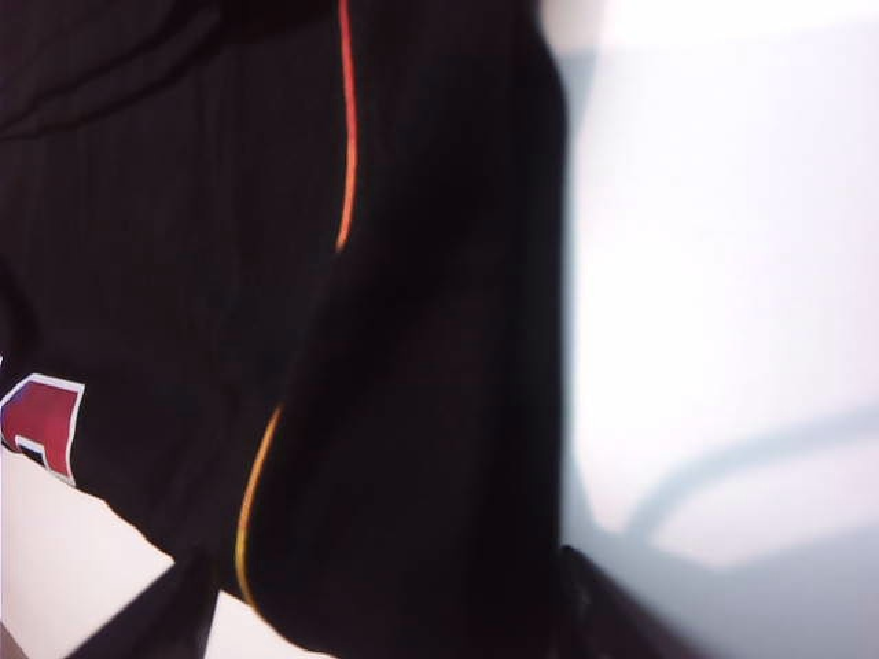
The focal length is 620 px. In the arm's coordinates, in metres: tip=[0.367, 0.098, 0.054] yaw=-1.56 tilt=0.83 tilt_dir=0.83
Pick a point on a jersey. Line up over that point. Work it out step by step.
Jersey: pixel (282, 212)
Where the gripper would land: (450, 543)
Error right in the picture: about -0.061 m
Error up in the picture: about 0.064 m
Picture right, in the arm's axes = (cos(yaw), sin(yaw)) = (cos(-1.56), sin(-1.56)) = (0.011, -1.000)
Picture up, in the arm's axes = (-sin(yaw), cos(yaw)) = (1.000, 0.011)
Move = error right * picture right + error up * picture up = -0.061 * (0.011, -1.000) + 0.064 * (1.000, 0.011) = (0.063, 0.062) m
Target = tip + move = (0.367, 0.098) + (0.063, 0.062) = (0.430, 0.160) m
Distance to move = sqrt(0.063^2 + 0.062^2) = 0.088 m
Already lined up (within 0.02 m)? 0.088 >= 0.02, so no
